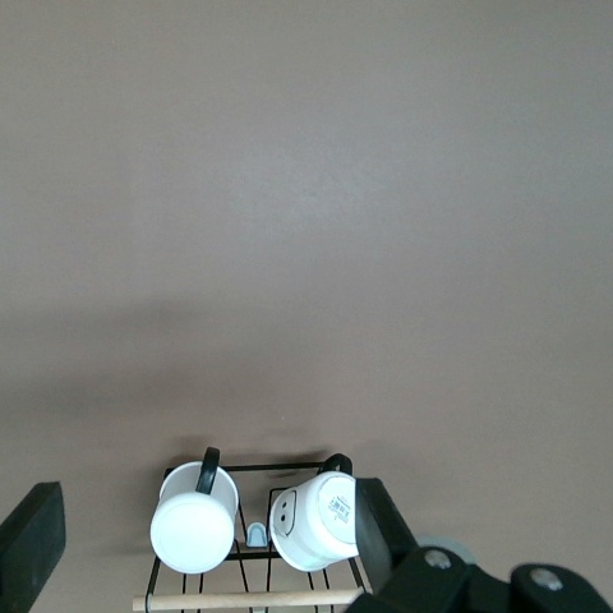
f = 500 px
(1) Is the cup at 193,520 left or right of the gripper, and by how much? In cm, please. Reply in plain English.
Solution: The side-to-side move that centers the gripper on the cup at 193,520 is 3.7 cm left.
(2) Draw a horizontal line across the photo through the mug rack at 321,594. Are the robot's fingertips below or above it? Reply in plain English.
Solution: The robot's fingertips appear above the mug rack at 321,594 in the photo.
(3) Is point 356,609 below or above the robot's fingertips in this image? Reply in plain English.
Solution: Point 356,609 appears below the robot's fingertips in the image.
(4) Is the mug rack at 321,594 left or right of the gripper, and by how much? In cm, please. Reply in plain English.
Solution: The side-to-side move that centers the gripper on the mug rack at 321,594 is 9.5 cm right.
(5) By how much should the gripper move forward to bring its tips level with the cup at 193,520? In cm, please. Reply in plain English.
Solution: Moving straight along its axis, the tool tip reaches the level of the cup at 193,520 after 32.2 cm.
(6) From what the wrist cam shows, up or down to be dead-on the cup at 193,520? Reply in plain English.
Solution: From the wrist cam's viewpoint, getting the tool on the cup at 193,520 means going down.
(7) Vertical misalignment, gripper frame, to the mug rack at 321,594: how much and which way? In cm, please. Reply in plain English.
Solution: In the wrist view, the vertical jog that puts the tool tip in line with the mug rack at 321,594 is 27.7 cm down.
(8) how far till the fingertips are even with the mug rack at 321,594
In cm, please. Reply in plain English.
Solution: In the gripper's forward direction, the gap from the tips to the mug rack at 321,594 measures 31.6 cm.
